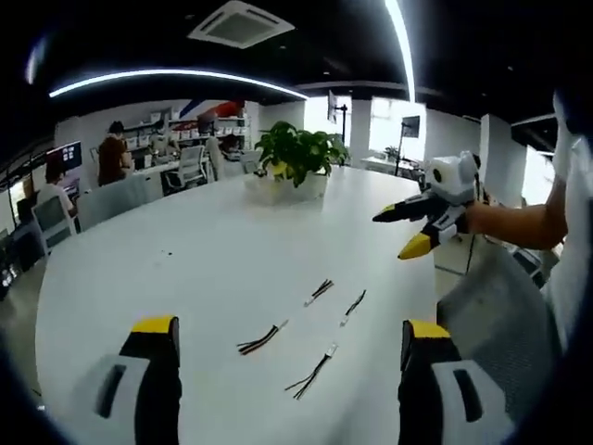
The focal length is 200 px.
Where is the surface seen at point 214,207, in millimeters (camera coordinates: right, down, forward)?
(-318, -93, 738)

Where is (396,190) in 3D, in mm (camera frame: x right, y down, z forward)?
(642, -250, 1090)

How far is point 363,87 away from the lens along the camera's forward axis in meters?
4.304

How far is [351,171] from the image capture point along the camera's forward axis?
160.2 centimetres

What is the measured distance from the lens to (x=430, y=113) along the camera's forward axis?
3653 millimetres

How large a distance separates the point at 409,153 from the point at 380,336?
5525 mm

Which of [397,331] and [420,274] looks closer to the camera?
[397,331]

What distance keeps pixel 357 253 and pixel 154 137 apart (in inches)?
181.19

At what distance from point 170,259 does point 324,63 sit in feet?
16.227

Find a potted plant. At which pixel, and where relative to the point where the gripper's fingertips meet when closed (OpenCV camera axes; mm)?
[298,153], offset (22, -343, 580)

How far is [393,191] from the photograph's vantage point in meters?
1.070

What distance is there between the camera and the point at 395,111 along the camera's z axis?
4.165m

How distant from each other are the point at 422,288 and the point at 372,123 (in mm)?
5685

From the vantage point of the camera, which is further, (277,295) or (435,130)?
(435,130)

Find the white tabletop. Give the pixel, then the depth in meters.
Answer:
(185,260), 0.413 meters

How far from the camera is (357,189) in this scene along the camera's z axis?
1033 millimetres

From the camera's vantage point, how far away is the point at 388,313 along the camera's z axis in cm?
28.8

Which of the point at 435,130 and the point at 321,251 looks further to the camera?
the point at 435,130

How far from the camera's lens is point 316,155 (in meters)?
0.702
